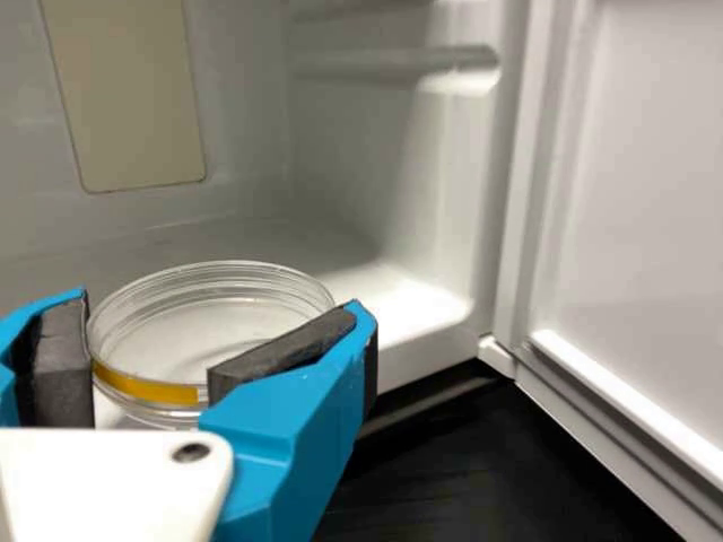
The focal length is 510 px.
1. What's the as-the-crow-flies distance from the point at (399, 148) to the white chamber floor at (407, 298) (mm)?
around 103 mm
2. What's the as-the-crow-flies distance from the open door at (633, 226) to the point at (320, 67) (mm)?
around 306 mm
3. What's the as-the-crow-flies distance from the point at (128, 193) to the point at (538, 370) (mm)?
around 371 mm
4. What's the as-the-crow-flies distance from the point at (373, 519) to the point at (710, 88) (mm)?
around 238 mm
